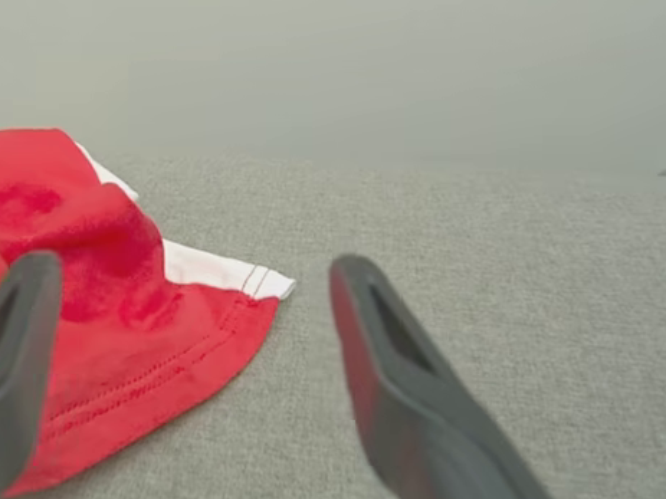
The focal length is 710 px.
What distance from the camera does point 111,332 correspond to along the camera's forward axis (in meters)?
0.225

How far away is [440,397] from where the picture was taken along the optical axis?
79mm

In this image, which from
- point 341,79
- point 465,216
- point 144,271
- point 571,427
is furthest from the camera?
point 341,79

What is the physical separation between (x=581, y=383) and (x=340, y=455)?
90 mm

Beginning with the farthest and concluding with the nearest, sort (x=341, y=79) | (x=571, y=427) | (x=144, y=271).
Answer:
(x=341, y=79) → (x=144, y=271) → (x=571, y=427)

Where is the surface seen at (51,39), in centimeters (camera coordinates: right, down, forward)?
(-29.7, -22.3, 70.4)

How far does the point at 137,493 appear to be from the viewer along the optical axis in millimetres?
207

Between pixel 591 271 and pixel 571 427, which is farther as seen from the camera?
pixel 591 271

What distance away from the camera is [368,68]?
688 mm

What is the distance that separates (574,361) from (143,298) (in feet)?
0.527

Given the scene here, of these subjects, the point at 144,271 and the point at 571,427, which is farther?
the point at 144,271

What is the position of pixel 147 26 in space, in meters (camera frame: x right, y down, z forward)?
(-0.186, -0.226, 0.686)

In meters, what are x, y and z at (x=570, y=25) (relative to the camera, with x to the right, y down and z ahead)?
(0.206, -0.198, 0.652)

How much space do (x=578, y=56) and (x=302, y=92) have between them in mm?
252

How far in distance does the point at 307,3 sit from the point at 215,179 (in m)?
0.329

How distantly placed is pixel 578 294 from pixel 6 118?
676 mm

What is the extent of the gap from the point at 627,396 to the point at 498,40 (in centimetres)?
47.8

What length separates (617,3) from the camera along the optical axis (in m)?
0.639

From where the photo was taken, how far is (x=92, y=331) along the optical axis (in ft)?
0.733

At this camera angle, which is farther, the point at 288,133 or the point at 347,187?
the point at 288,133

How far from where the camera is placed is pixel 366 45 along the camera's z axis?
0.678 metres

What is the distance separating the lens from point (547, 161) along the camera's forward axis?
720 mm

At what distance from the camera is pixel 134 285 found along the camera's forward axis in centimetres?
27.6
